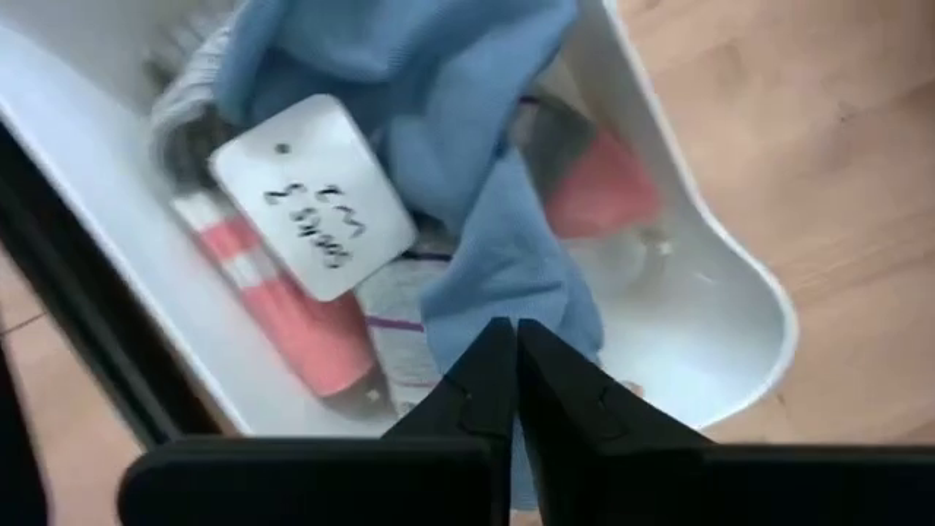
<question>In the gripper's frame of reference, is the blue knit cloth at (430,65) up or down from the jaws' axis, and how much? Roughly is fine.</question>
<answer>Up: 6 centimeters.</answer>
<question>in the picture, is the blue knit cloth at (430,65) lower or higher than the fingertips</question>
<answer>Higher.</answer>
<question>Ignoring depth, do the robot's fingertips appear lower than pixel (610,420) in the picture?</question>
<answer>No.</answer>
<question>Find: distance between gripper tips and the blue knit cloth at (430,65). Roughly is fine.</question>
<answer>Around 8 centimeters.</answer>
